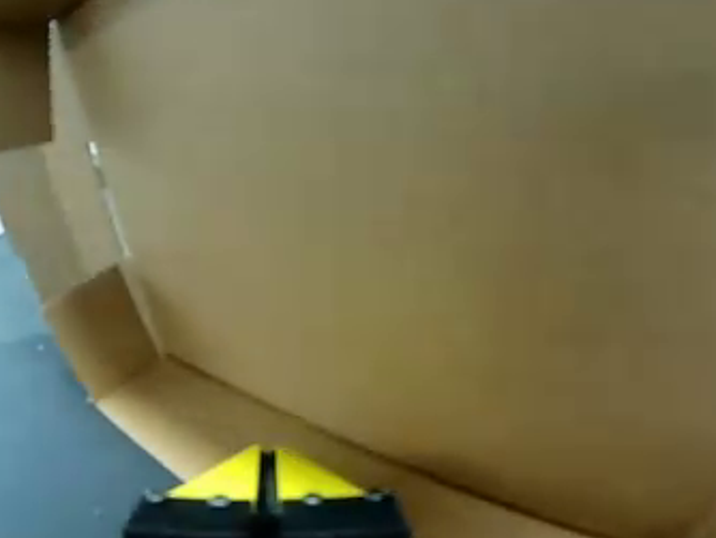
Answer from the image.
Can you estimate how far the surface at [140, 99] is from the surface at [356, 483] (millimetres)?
It's about 119mm.
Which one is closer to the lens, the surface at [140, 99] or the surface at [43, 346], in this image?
The surface at [140, 99] is closer to the camera.
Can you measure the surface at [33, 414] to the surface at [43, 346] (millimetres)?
Best guess: 64mm.
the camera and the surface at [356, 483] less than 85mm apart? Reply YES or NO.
NO
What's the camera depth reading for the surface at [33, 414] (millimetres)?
It's 139mm away.
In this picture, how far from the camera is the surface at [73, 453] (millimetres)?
Looks like 121mm.
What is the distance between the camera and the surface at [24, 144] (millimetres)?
I'd estimate 108mm.
